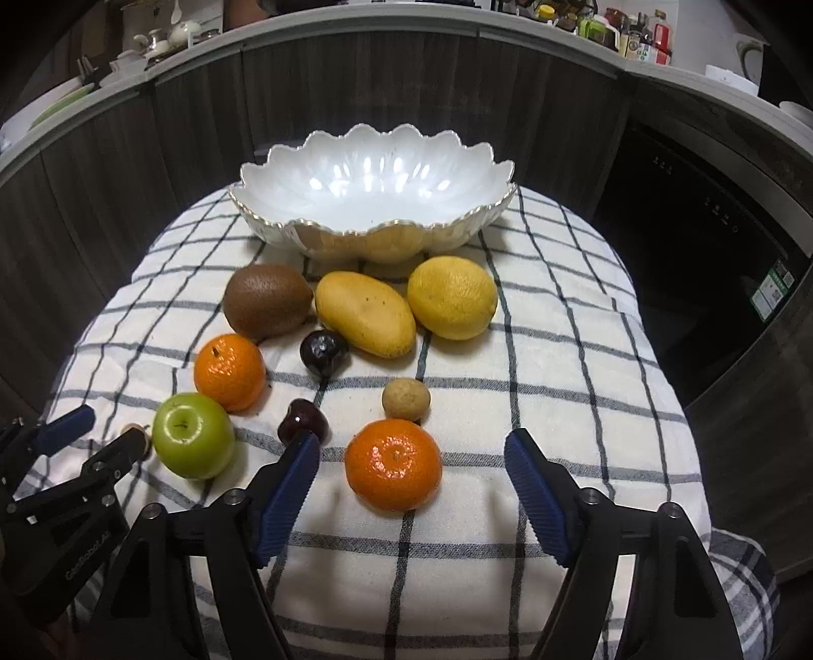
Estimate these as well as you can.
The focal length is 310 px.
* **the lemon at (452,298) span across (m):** 0.061
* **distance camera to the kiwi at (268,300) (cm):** 18.3
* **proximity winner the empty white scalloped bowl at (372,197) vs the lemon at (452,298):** lemon
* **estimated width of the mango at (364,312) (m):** 0.046
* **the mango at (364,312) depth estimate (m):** 0.191
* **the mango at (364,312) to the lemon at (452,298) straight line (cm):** 5.4
